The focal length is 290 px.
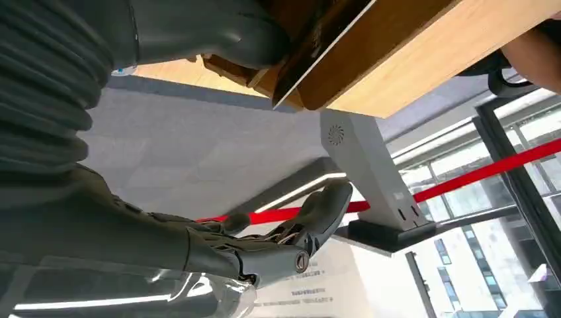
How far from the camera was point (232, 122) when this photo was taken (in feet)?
6.805

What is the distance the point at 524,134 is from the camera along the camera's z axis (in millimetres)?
2831

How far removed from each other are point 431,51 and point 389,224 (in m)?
0.786

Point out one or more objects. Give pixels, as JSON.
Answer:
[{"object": "thin dark-faced plate", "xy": [323, 50]}]

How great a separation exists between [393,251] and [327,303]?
6.909 feet

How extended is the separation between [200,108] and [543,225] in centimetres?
258.5

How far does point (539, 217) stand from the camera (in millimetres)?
2103

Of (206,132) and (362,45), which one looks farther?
(206,132)

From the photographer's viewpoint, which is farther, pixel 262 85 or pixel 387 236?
pixel 387 236

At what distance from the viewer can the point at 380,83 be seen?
420mm

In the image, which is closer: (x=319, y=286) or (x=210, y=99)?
(x=210, y=99)

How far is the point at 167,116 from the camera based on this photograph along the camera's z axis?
182.5 cm

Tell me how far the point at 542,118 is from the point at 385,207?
2.809 metres

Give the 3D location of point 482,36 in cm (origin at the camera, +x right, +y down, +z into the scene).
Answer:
(26.2, -16.1, 36.8)

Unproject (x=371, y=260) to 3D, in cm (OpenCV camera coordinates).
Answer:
(83.2, 91.1, 262.7)

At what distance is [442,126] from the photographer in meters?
2.561

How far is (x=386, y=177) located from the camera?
1.135 meters

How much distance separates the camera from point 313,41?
9.7cm
